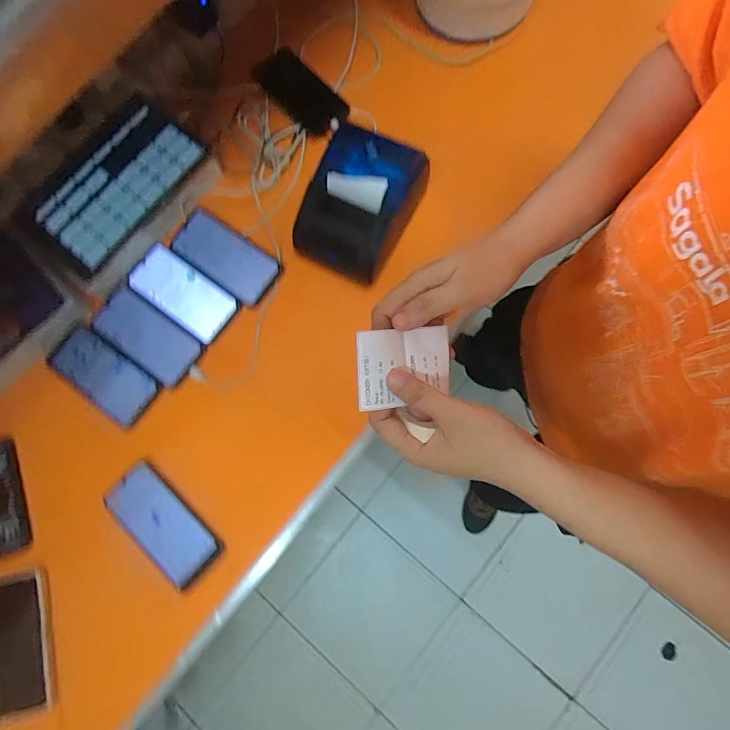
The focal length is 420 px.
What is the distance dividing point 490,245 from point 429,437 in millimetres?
162

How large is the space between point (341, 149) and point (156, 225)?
29.9 centimetres

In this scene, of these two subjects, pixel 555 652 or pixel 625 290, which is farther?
pixel 555 652

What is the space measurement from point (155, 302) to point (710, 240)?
2.106 feet

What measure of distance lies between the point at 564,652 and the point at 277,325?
1.429m

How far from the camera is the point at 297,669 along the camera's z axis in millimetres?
1337

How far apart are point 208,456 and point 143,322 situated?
0.219 metres

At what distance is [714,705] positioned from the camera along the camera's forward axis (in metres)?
1.254

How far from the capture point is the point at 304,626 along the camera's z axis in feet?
4.464

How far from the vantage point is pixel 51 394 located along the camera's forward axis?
60.1 centimetres

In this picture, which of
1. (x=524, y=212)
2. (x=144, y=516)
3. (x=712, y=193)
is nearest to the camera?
(x=712, y=193)

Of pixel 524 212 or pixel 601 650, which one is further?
pixel 601 650

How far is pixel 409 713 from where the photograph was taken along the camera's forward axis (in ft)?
4.245

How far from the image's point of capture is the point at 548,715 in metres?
1.287

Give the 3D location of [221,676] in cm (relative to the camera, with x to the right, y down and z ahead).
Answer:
(-42.8, 93.1, 125.5)

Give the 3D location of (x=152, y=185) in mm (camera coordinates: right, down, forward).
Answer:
(-309, -260, 608)

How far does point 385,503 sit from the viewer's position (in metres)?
1.417

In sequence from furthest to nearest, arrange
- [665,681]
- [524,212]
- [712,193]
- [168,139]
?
[665,681] > [168,139] > [524,212] > [712,193]

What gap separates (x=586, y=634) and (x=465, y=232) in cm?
132.8

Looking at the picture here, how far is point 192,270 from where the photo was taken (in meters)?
0.621

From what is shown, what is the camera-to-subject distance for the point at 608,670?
1.313 metres

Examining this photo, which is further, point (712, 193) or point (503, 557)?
point (503, 557)

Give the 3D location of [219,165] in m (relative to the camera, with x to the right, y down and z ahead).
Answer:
(-0.217, -0.299, 0.627)
